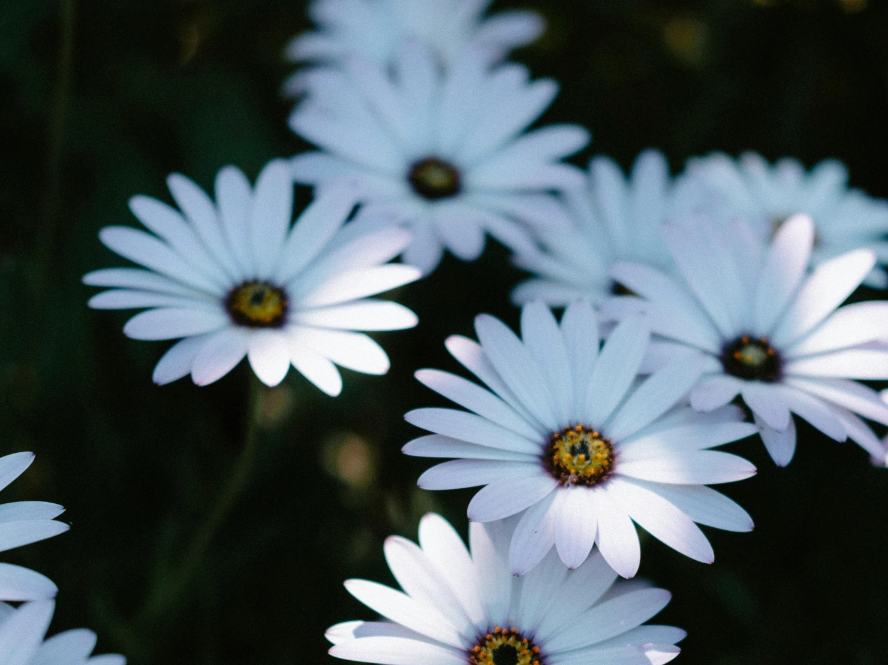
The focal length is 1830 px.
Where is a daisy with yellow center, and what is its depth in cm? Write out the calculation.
Pixel: (501, 625)
Edge pixels: (326, 631), (679, 639)
Span in the image = sqrt((679 - 326)^2 + (639 - 631)^2) = 353 px
True span: about 5.7 cm
Distance from the camera = focal length * true span / span in the image = 1830 * 5.7 / 353 = 29.5 cm
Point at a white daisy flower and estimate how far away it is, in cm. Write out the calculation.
Pixel: (580, 442)
Edge pixels: (417, 375), (749, 516)
Span in the image = sqrt((749 - 417)^2 + (516 - 375)^2) = 361 px
True span: about 6.1 cm
Distance from the camera = focal length * true span / span in the image = 1830 * 6.1 / 361 = 30.9 cm
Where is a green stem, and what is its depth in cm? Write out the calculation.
Pixel: (214, 513)
Edge pixels: (156, 617), (262, 389)
Span in the image = sqrt((262 - 156)^2 + (617 - 389)^2) = 251 px
True span: about 4.8 cm
Distance from the camera = focal length * true span / span in the image = 1830 * 4.8 / 251 = 35.0 cm
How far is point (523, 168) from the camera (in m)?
0.378
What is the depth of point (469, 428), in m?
0.301
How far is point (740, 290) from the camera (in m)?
0.343
